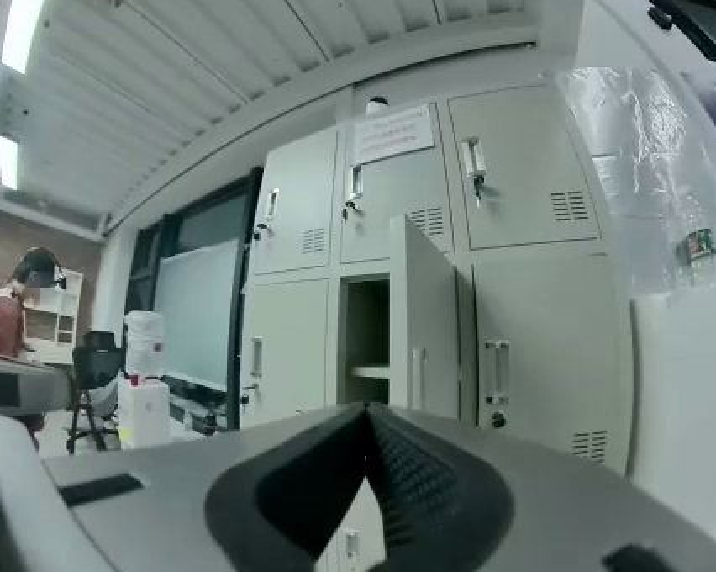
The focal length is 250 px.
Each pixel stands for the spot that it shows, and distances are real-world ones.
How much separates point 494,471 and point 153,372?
207.5 centimetres

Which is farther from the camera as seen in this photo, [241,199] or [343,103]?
[241,199]

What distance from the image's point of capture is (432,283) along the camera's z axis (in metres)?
0.339

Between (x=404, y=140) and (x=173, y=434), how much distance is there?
2.435m

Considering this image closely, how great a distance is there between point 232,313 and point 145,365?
709 millimetres

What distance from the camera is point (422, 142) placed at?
21.87 inches

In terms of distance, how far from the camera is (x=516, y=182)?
0.447m

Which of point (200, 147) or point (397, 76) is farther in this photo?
point (200, 147)

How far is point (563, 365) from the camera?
35.3 cm

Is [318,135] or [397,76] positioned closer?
[318,135]

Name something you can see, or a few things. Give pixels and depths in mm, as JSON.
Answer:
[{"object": "open door", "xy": [429, 327], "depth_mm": 310}]

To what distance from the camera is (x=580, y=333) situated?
1.147ft

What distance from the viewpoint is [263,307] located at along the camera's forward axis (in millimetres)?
681

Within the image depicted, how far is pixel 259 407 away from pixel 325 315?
325 millimetres

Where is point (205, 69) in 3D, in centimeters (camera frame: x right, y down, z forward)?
(-106.2, -147.7, 128.7)

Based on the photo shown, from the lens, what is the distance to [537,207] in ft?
1.384

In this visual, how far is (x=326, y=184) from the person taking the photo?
66.1 cm

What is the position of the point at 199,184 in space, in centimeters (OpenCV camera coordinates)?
(-156.7, -99.2, 218.6)
